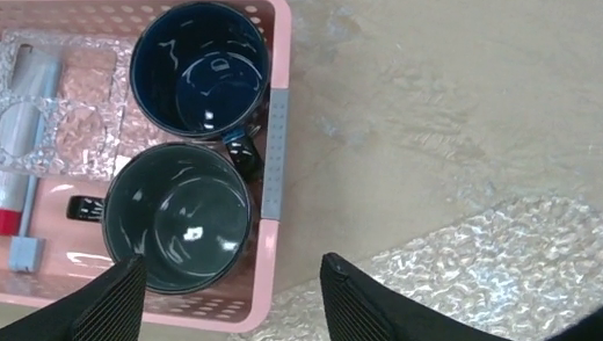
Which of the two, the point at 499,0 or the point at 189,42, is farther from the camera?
the point at 499,0

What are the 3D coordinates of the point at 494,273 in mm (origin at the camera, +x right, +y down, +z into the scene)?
(129, 69, 363)

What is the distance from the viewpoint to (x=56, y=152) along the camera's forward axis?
31.7 cm

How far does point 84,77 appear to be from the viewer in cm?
35.6

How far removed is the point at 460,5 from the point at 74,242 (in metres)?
0.354

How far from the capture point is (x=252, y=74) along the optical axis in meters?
0.362

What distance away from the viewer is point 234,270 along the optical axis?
36.5 cm

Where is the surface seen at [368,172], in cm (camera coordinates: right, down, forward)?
(4.7, 0.1, 37.8)

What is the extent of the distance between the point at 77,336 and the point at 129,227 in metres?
0.239

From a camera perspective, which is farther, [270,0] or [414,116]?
[414,116]

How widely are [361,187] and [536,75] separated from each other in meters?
0.150

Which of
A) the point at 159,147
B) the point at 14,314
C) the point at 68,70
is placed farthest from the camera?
the point at 14,314

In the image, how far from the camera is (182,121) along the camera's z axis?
35.5cm

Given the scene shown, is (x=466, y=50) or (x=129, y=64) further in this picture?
(x=466, y=50)

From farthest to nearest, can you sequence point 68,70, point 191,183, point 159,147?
point 68,70 > point 191,183 > point 159,147

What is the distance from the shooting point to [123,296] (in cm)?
11.2

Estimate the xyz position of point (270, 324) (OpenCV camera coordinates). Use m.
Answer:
(-0.023, 0.110, 0.368)

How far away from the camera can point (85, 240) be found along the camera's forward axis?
0.386 m

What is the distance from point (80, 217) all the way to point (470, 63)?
11.67 inches

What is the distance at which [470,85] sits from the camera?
0.383 meters

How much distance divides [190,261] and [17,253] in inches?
6.38

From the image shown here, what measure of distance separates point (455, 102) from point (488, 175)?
0.057 meters

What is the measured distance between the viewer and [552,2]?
15.25 inches
